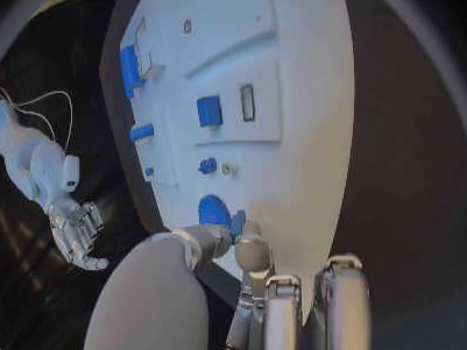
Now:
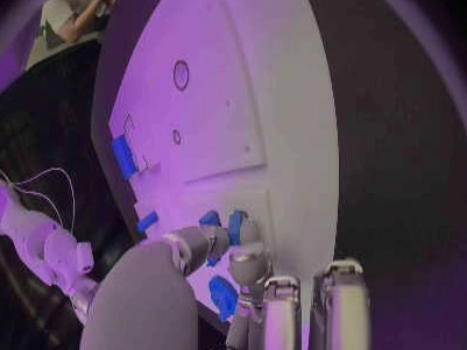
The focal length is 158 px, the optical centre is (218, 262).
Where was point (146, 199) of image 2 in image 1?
[144, 115]
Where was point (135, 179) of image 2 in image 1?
[137, 96]
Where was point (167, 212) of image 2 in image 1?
[164, 125]
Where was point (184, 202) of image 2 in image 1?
[184, 101]
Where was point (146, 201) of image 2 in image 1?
[144, 118]
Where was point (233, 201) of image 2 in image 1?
[239, 79]
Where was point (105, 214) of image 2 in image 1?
[101, 147]
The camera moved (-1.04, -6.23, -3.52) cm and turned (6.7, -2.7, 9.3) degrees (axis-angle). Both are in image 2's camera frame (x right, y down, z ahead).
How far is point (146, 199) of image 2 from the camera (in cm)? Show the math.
In image 1: (144, 115)
Lens distortion: too large to triangulate
Estimated depth ~ 28.1 cm
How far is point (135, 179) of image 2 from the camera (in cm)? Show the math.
In image 1: (137, 96)
Lens distortion: too large to triangulate
Estimated depth ~ 28.2 cm
